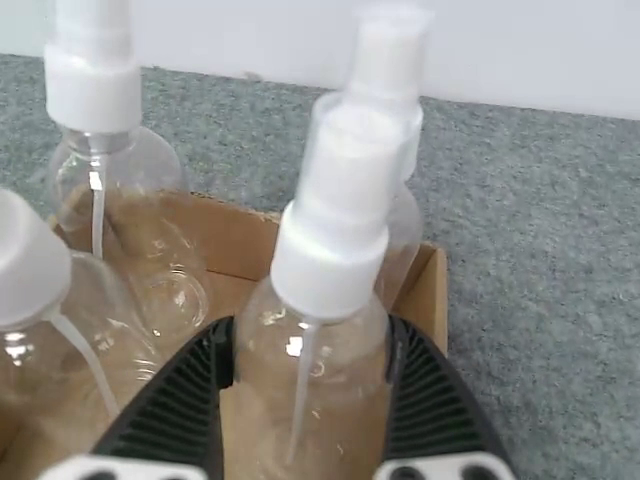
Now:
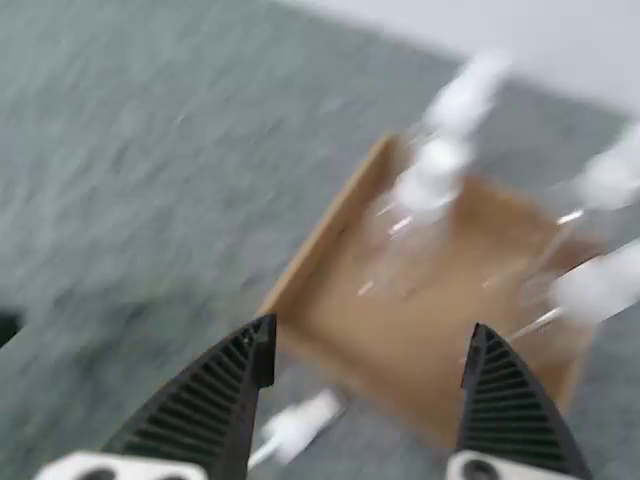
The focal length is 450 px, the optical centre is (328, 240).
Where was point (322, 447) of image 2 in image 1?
out of view
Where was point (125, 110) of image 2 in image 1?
out of view
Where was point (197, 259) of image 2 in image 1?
out of view
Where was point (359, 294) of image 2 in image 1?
hidden
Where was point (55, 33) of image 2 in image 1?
out of view
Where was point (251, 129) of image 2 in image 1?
out of view
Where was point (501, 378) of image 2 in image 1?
on the gripper
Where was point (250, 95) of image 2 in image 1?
out of view
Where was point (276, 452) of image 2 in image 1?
out of view
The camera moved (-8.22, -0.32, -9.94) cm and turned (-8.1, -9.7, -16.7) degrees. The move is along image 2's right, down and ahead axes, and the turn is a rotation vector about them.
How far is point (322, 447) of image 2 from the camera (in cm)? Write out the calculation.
In image 1: out of view, so can't triangulate
Depth by eye ≈ 29.8 cm
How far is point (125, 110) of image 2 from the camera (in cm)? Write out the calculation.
In image 1: out of view, so can't triangulate
Depth by eye ≈ 40.7 cm
